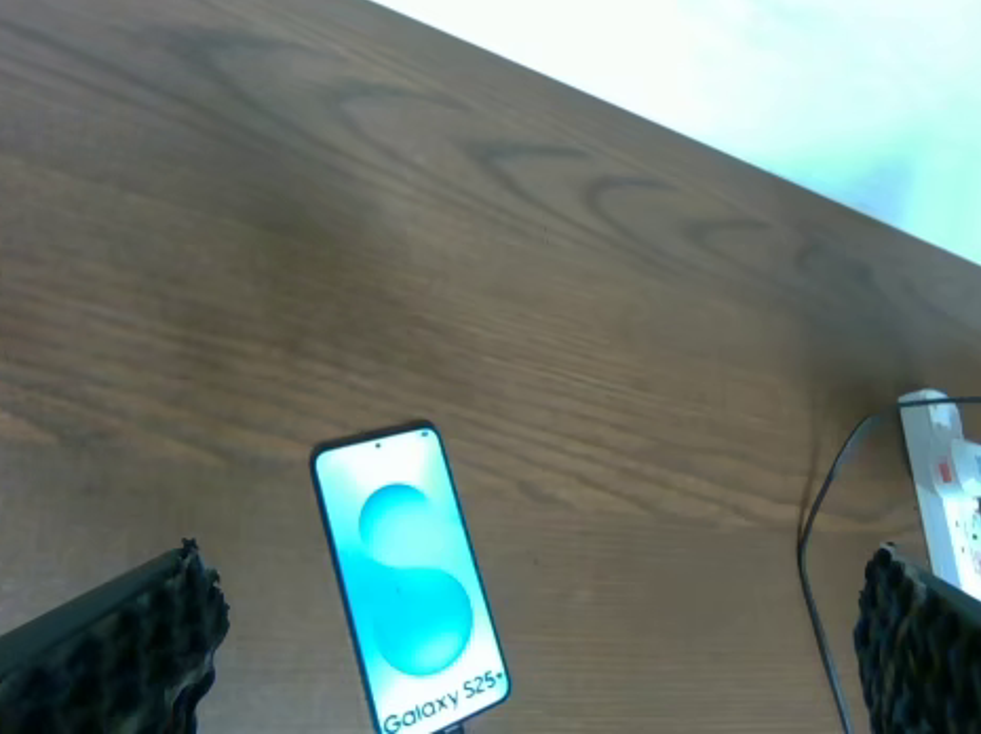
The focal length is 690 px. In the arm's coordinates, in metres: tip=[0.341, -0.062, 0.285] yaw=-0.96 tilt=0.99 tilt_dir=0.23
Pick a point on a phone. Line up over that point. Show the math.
Phone: pixel (412, 593)
Going straight down, the gripper lands at: (241, 647)
Gap right in the image ≈ 0.079 m
Gap up in the image ≈ 0.029 m
Image right, in the arm's axes = (cos(yaw), sin(yaw)) = (cos(-0.96), sin(-0.96)) = (0.574, -0.819)
Image up, in the arm's axes = (-sin(yaw), cos(yaw)) = (0.819, 0.574)
Move = gap right × image right + gap up × image up = 0.079 × (0.574, -0.819) + 0.029 × (0.819, 0.574) = (0.069, -0.048) m
Target = tip + move = (0.341, -0.062) + (0.069, -0.048) = (0.410, -0.110) m
Length of the move = √(0.069² + (-0.048)²) = 0.084 m
Lined up already (within 0.02 m)? 0.084 ≥ 0.02, so no
